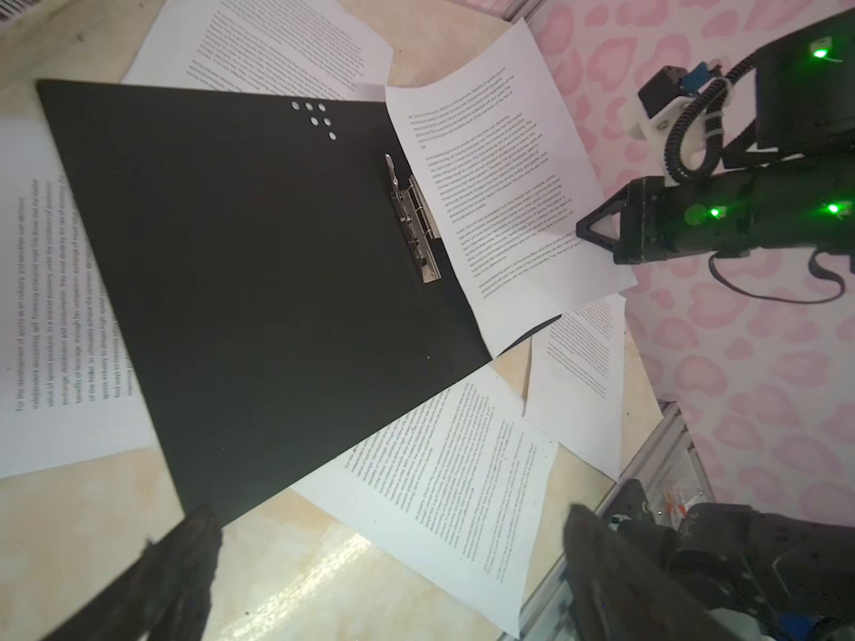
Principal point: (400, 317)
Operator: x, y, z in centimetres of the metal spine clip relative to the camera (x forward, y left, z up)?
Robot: (39.8, -2.0, 12.6)
